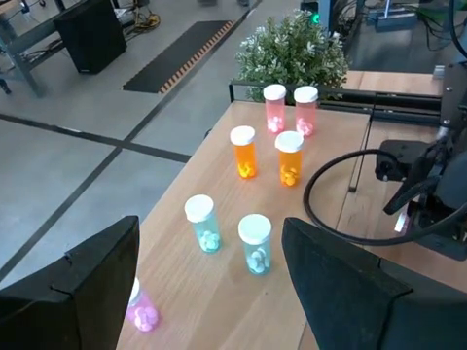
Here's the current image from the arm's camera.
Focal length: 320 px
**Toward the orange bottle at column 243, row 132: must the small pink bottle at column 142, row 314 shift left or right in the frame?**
right

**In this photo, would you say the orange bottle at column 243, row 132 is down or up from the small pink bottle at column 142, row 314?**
up

